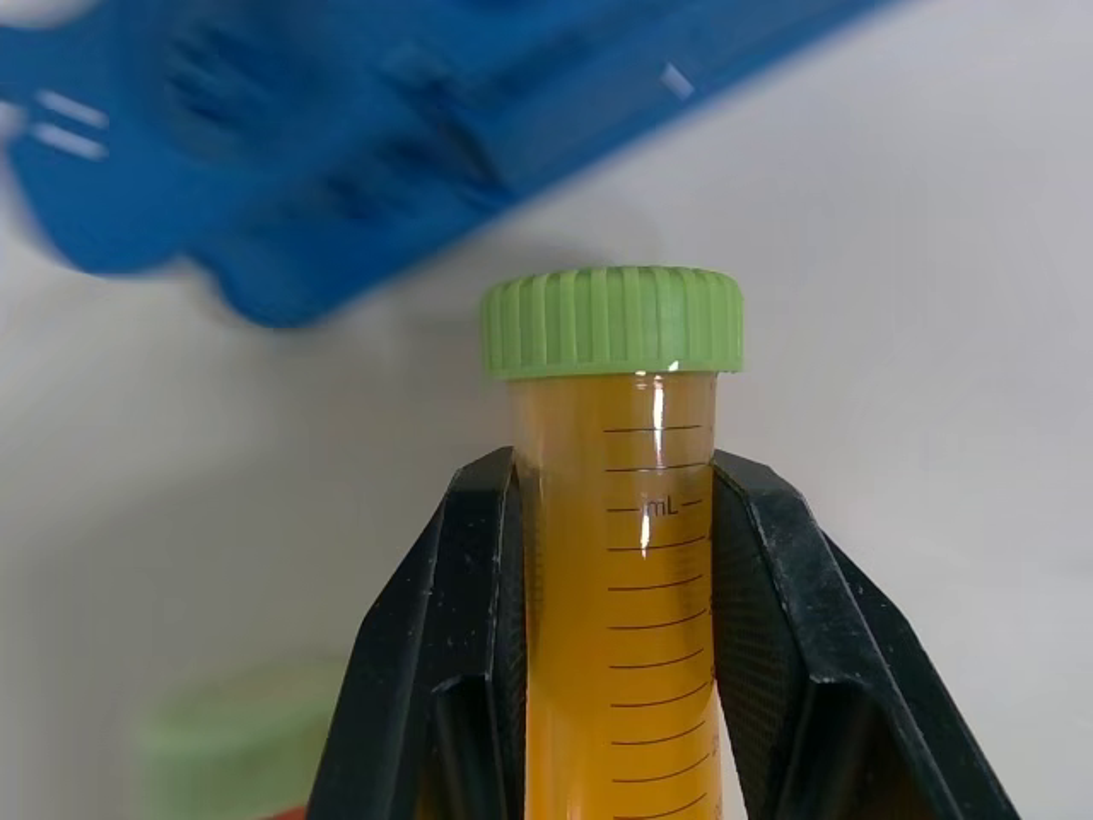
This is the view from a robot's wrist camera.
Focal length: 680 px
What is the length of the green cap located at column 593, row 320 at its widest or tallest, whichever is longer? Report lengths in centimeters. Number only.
3.2
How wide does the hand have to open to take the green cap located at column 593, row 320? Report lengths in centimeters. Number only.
1.2
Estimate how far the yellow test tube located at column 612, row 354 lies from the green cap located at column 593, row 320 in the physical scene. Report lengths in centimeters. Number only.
0.4
